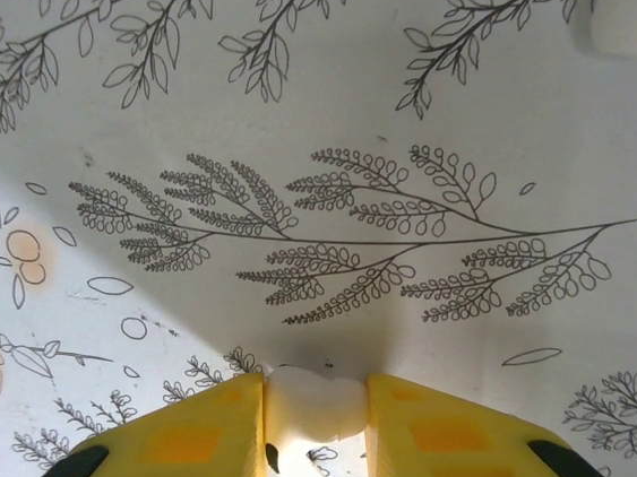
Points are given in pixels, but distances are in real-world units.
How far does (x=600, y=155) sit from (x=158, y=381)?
0.102 meters

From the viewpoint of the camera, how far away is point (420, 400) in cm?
7.8

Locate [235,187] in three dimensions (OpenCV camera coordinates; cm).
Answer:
(-1.7, -1.0, 8.9)

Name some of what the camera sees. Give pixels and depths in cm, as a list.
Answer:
- rounded earbud (310, 400): 8.8 cm

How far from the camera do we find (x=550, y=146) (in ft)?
0.252

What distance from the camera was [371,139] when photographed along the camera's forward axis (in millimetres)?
82

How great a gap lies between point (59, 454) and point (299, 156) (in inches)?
4.01

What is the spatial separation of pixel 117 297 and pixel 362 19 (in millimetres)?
78

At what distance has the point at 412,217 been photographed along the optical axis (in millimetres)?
84

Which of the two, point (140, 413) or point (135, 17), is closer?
point (135, 17)

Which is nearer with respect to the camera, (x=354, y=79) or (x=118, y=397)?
(x=354, y=79)

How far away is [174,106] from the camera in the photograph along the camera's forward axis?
8.7 centimetres

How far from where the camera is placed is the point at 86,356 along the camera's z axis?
106mm

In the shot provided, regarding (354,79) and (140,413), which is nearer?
(354,79)

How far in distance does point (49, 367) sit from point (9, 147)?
54 mm

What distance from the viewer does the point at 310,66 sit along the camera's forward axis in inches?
3.16

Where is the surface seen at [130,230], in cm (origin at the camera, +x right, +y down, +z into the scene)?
(-4.1, -0.2, 9.5)

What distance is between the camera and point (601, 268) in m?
0.080
